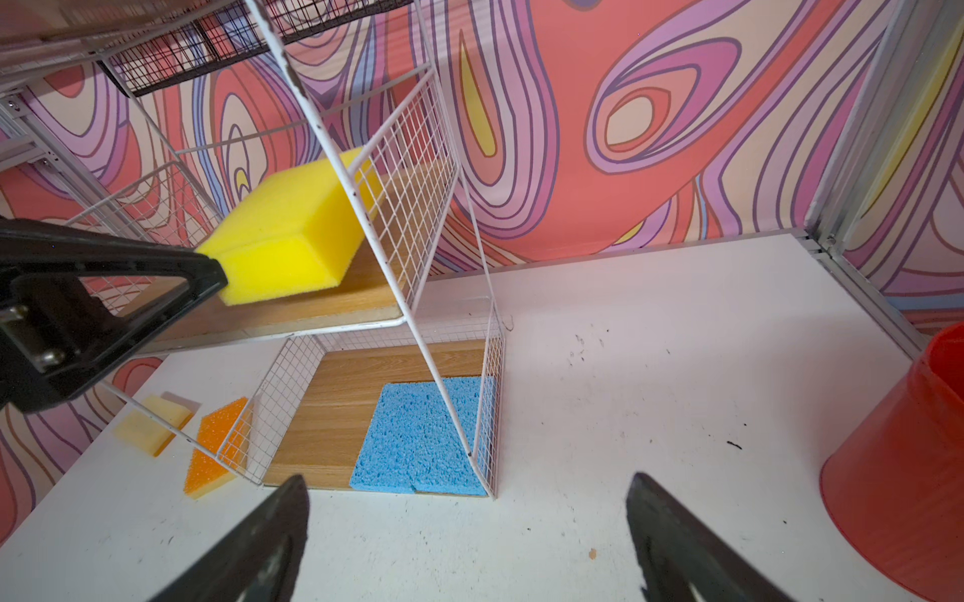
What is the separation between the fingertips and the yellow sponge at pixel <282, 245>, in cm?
12.2
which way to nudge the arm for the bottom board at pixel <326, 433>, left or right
left
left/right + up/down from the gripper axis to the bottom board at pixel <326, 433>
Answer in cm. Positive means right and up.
(-17.2, -25.4)
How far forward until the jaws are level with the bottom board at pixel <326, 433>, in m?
0.259
